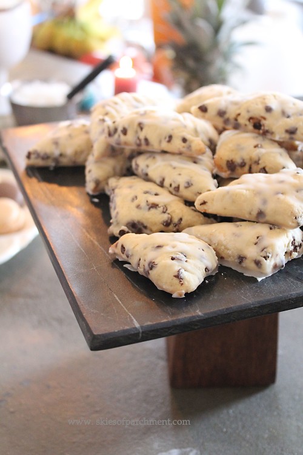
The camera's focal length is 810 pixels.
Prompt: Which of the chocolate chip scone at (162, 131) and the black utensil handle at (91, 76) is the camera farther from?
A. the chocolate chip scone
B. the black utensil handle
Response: B

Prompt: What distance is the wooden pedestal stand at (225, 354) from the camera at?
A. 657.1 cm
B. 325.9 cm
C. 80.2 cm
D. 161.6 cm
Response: C

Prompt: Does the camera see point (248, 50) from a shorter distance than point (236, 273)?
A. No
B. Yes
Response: A

